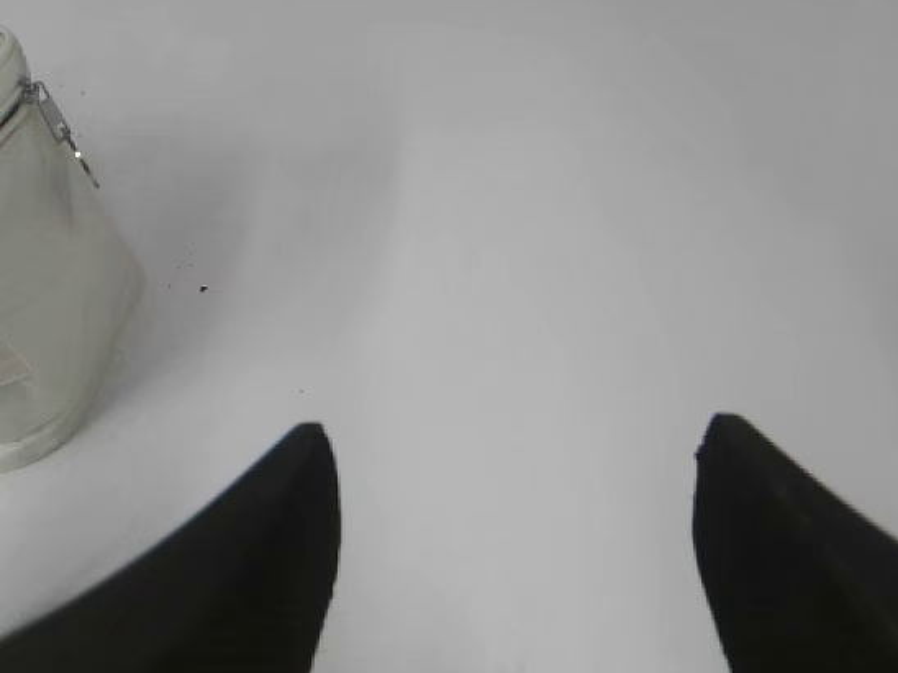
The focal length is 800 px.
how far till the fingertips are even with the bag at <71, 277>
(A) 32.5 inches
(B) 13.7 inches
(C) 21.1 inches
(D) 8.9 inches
D
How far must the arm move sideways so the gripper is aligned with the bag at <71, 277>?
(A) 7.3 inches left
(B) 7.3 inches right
A
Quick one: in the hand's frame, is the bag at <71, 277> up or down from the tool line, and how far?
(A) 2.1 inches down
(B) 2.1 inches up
A
